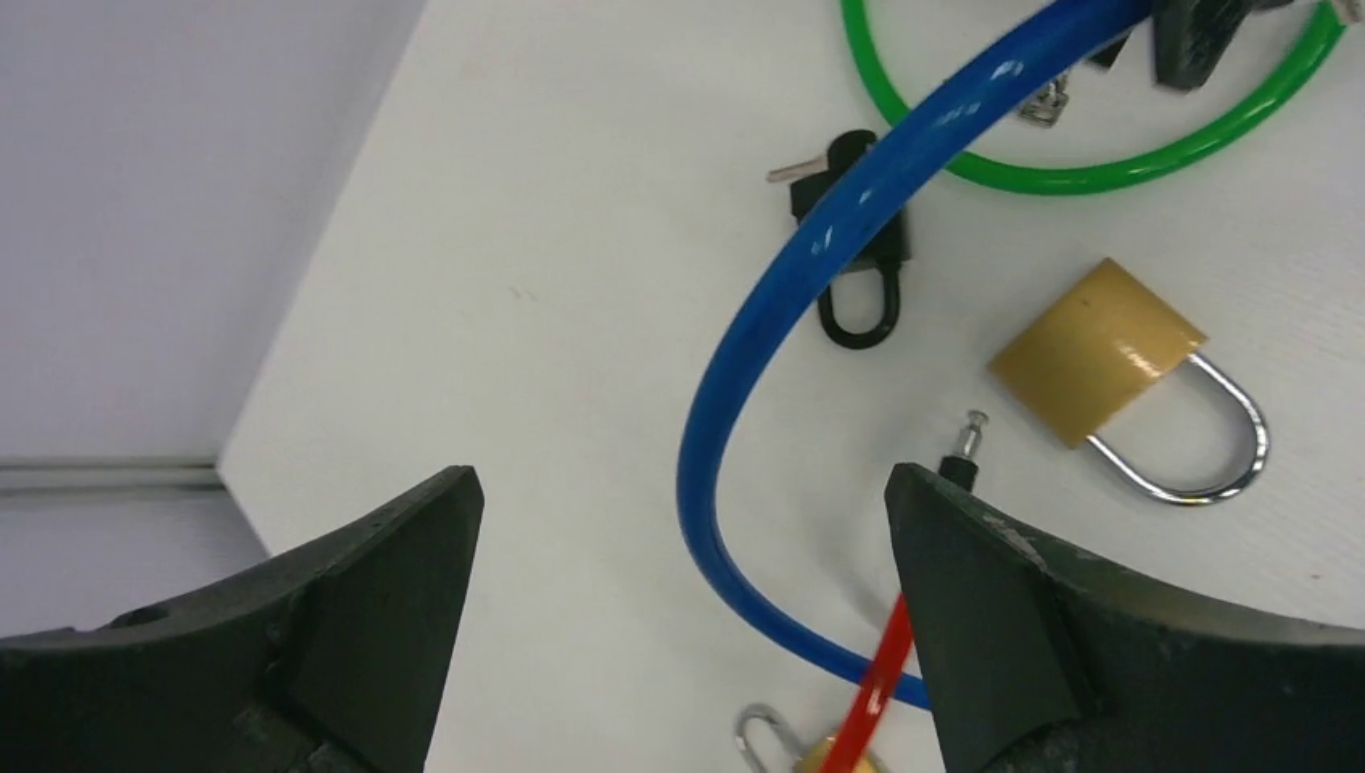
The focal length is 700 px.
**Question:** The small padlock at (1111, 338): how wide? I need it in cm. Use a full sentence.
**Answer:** A grasp on the small padlock at (1111, 338) requires a jaw opening of about 6.0 cm.

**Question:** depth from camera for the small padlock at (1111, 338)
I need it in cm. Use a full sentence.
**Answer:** The range from the camera to the small padlock at (1111, 338) is 28.3 cm.

